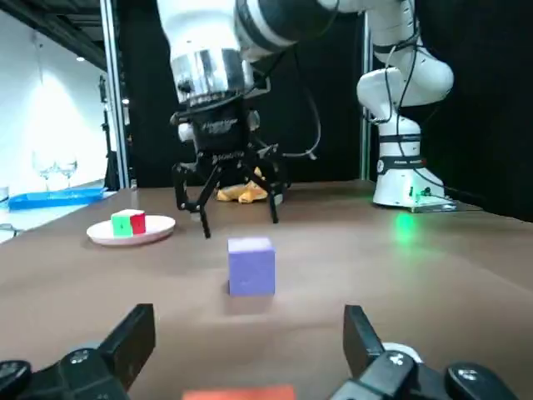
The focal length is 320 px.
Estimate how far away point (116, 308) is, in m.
0.395
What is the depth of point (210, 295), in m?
0.424
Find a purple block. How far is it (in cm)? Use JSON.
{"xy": [251, 265], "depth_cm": 41.5}
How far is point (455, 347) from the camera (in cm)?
30.3
